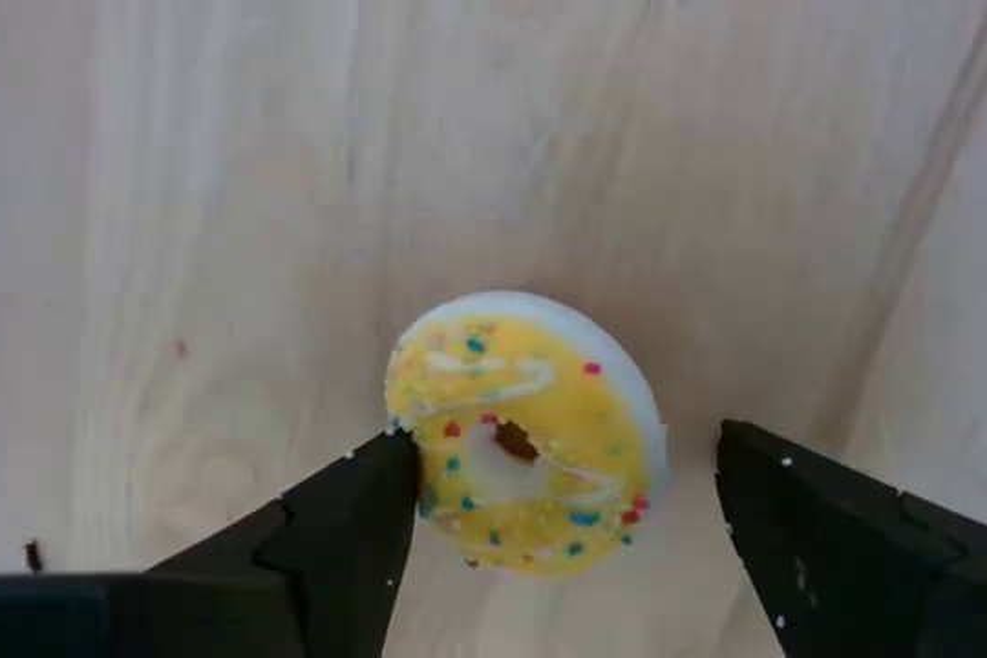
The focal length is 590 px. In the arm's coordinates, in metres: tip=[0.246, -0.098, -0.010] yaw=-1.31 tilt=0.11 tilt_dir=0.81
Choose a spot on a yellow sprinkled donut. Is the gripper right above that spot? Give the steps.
Yellow sprinkled donut: at (523, 434)
Where the gripper would land: (564, 438)
Gap right in the image: about -0.008 m
Gap up in the image: about 0.006 m
Image right, in the arm's axes = (cos(yaw), sin(yaw)) = (cos(-1.31), sin(-1.31)) = (0.258, -0.966)
Image up, in the arm's axes = (-sin(yaw), cos(yaw)) = (0.966, 0.258)
Move = gap right * image right + gap up * image up = -0.008 * (0.258, -0.966) + 0.006 * (0.966, 0.258) = (0.004, 0.009) m
Target = tip + move = (0.246, -0.098) + (0.004, 0.009) = (0.250, -0.089) m
Length of the move = sqrt(0.004^2 + 0.009^2) = 0.010 m
Lined up (within 0.02 m)? 0.010 < 0.02, so yes
